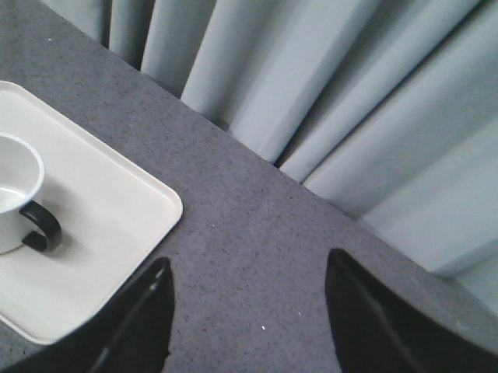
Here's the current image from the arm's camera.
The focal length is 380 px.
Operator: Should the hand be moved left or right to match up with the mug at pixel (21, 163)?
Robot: Left.
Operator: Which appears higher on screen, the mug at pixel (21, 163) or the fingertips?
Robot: The mug at pixel (21, 163).
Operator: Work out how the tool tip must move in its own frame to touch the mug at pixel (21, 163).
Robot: Left 9.2 in, then down 2.1 in, then forward 10.8 in.
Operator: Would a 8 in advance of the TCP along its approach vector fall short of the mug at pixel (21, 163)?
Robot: Yes.
